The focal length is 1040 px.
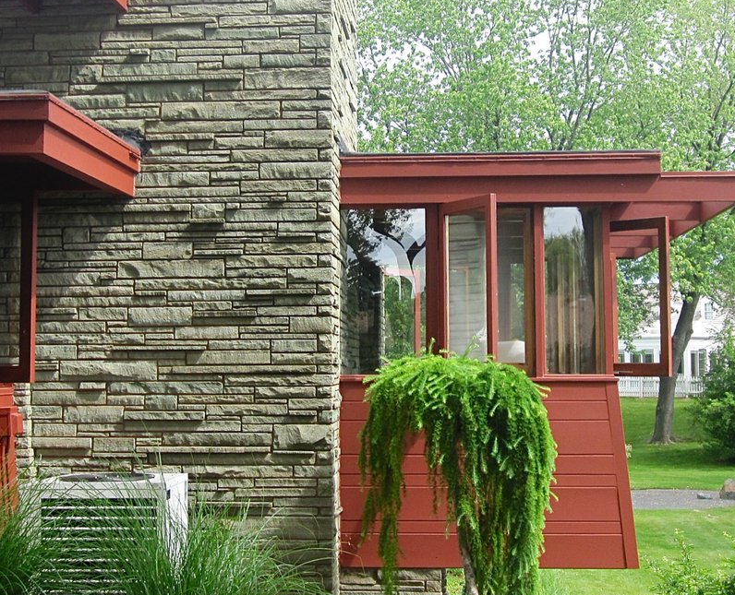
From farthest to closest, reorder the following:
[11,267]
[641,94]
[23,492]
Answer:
[641,94], [11,267], [23,492]

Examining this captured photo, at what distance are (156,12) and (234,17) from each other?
53 centimetres

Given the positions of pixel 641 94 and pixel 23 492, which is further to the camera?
pixel 641 94

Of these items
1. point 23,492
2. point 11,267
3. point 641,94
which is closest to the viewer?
point 23,492

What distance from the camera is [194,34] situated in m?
6.85

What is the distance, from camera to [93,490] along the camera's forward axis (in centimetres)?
508

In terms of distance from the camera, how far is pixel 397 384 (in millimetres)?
6499

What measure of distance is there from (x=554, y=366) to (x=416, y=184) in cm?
168

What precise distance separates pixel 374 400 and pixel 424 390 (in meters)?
0.42

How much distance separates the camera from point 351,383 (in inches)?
293

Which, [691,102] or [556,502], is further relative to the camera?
[691,102]

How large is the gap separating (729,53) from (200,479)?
63.4 feet

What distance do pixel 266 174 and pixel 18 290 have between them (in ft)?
5.87

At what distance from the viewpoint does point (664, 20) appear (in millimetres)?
22479

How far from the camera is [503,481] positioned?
6427mm

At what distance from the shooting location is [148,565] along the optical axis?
13.6ft

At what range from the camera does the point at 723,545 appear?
53.0 feet

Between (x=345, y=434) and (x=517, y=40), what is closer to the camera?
(x=345, y=434)

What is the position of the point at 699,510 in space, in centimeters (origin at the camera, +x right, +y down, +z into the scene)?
(548, 353, 1772)

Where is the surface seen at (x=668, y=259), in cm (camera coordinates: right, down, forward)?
(235, -30, 831)

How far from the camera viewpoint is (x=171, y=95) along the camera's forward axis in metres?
6.83

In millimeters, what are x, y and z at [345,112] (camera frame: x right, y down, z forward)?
(-166, -1418, 7917)

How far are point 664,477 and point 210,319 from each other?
1545 cm
